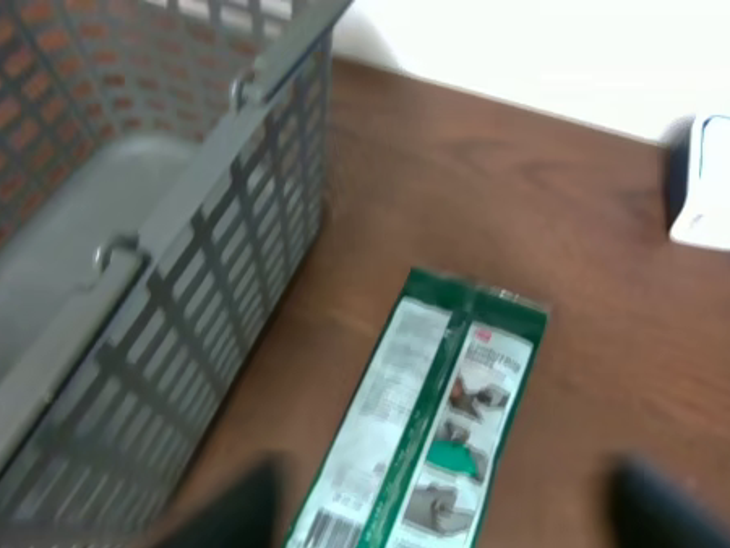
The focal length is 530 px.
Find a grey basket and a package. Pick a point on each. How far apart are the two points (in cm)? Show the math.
Grey basket: pixel (55, 78), depth ≈ 44.0 cm
Package: pixel (391, 513), depth ≈ 40.4 cm
Gap in the image plane ≈ 45.4 cm
Depth gap = 44.0 - 40.4 = 3.6 cm
Straight-line distance = √(gap in the image plane² + depth gap²) = √(45.4² + 3.6²) = 45.5 cm
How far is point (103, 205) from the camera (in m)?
0.50
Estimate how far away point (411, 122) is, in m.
0.62
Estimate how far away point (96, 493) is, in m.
0.26
